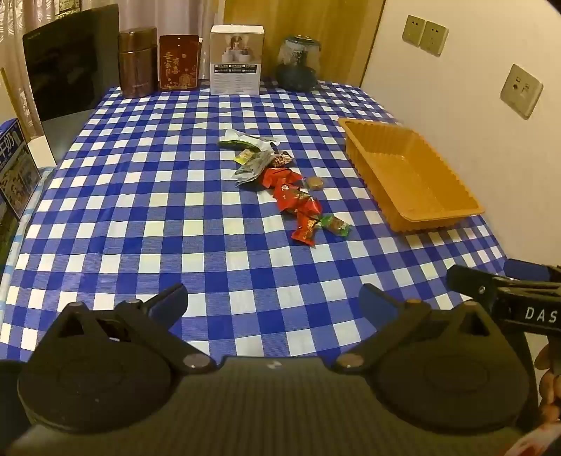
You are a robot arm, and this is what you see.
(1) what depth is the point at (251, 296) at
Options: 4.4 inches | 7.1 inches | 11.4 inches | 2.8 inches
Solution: 11.4 inches
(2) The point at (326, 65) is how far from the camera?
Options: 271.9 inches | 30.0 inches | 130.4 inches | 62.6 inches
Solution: 30.0 inches
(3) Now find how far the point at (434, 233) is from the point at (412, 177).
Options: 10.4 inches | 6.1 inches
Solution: 6.1 inches
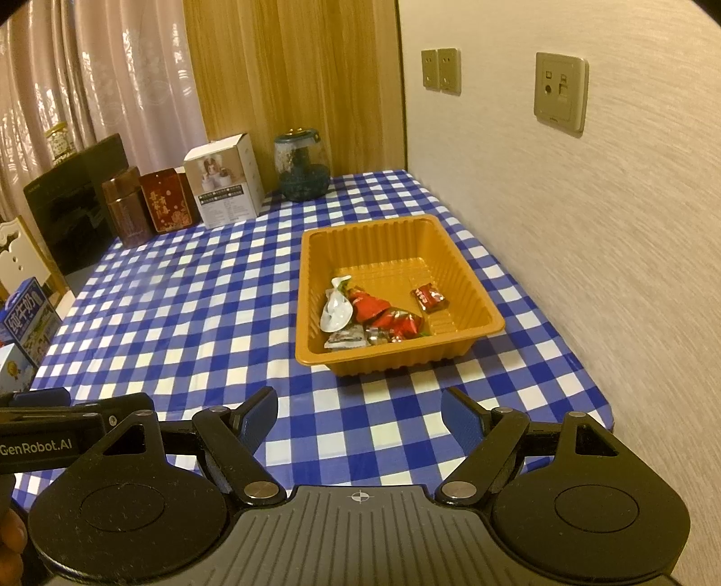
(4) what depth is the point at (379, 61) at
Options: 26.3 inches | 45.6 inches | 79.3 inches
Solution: 26.3 inches
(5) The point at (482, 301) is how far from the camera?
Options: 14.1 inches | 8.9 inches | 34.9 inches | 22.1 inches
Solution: 14.1 inches
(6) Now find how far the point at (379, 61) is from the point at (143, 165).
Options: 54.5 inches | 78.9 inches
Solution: 54.5 inches
